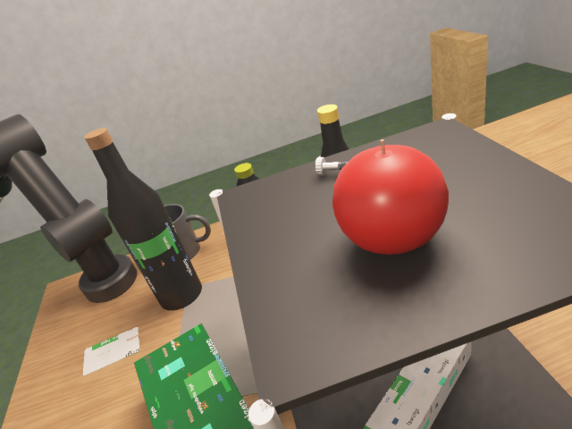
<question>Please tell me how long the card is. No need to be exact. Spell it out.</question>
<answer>Eight centimetres</answer>
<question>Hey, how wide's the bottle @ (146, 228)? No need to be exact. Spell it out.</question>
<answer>Seven centimetres</answer>
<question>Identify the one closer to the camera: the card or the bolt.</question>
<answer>The bolt</answer>
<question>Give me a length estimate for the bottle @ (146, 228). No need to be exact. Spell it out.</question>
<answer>Thirty centimetres</answer>
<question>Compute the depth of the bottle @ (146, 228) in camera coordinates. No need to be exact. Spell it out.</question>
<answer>Fifty-eight centimetres</answer>
